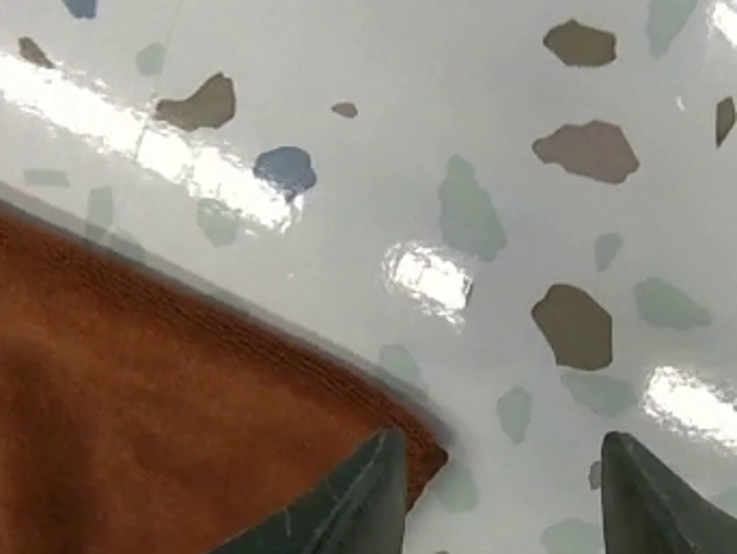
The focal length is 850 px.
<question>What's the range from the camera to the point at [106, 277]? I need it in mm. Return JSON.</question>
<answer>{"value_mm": 196}</answer>
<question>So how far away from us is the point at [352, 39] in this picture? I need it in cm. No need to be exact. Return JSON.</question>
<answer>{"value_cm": 18}</answer>
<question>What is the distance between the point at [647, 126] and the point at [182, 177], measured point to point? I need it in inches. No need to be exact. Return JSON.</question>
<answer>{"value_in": 4}</answer>
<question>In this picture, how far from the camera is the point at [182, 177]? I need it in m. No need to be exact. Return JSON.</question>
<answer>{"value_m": 0.20}</answer>
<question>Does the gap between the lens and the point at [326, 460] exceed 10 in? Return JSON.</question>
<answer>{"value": false}</answer>
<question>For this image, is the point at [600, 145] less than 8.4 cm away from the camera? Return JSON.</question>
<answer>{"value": false}</answer>
